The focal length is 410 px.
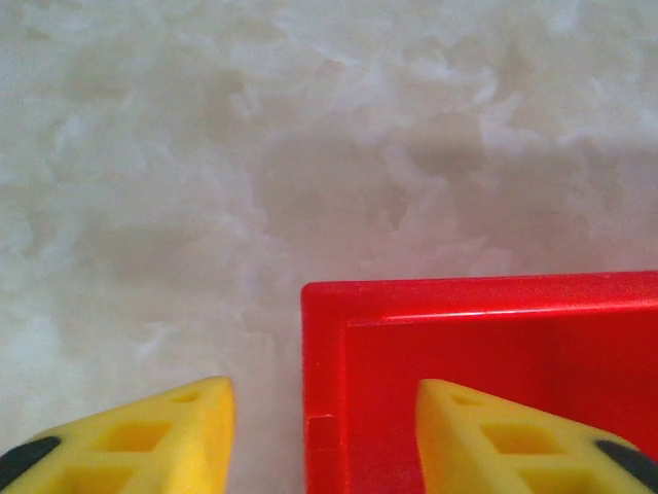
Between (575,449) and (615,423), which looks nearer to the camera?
(575,449)

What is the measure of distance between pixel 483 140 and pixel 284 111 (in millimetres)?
98

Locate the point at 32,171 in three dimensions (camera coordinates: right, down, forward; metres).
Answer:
(-0.132, -0.036, 0.183)

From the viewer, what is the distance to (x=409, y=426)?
16.8cm

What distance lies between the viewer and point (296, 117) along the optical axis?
0.636ft

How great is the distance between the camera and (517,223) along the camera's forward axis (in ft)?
0.619

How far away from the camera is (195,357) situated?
17.1 centimetres

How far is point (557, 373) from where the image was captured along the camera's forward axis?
0.173 m

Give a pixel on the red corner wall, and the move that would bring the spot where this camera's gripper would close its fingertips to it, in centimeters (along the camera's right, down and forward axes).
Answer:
(327, 360), offset (0.0, -0.8, 0.3)

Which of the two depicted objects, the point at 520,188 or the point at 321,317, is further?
the point at 520,188

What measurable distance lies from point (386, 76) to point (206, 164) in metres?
0.098

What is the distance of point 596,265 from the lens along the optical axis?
7.35 inches

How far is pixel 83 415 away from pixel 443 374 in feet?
0.494

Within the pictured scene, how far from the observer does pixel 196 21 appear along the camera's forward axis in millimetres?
201

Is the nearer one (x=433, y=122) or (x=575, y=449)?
(x=575, y=449)

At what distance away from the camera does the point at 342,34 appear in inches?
8.02

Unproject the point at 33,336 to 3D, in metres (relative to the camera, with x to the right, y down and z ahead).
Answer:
(-0.122, 0.036, 0.169)

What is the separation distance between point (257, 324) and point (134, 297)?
5.5cm
